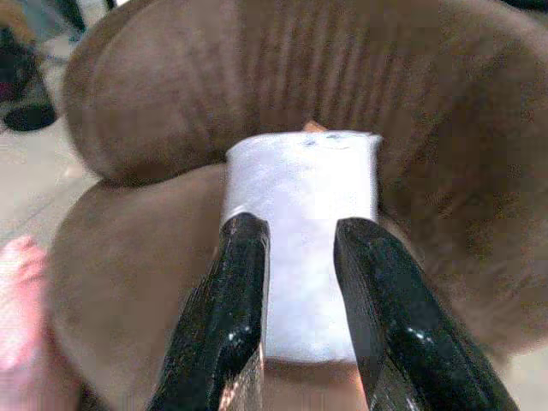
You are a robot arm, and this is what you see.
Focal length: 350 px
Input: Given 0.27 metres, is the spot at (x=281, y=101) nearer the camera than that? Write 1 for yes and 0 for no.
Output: 0
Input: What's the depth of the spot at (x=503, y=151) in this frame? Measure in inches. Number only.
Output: 16.9
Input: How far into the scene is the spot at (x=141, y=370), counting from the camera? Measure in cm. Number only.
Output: 40.8
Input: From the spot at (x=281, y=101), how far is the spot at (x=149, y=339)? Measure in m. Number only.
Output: 0.430
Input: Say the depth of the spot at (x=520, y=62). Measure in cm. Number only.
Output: 43.4
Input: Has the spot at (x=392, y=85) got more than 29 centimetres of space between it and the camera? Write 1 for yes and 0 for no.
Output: 1
